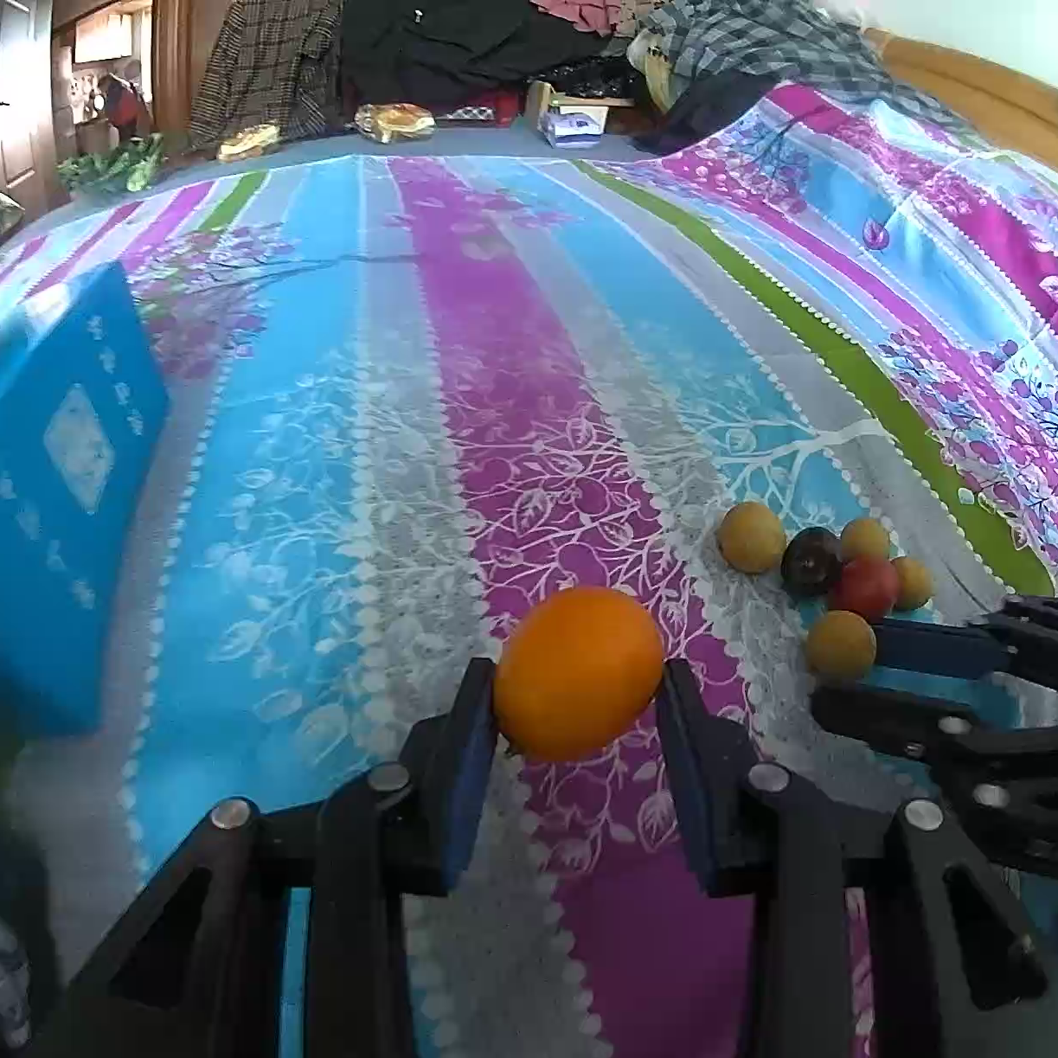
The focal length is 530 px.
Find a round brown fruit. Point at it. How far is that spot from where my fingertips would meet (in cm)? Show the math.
Where the fingertips would meet: pixel (569, 688), depth ≈ 13.1 cm
Round brown fruit: pixel (749, 533), depth ≈ 18.5 cm
Ahead = object depth - fingertip depth = 18.5 - 13.1 = 5.4 cm
Right of the fingertips ≈ 6.5 cm
Down from the fingertips ≈ -4.1 cm
Straight-line distance = √(ahead² + right² + down²) = √(5.4² + 6.5² + (-4.1)²) = 9.4 cm
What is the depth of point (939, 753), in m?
0.103
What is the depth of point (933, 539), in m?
0.221
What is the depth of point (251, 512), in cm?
16.7
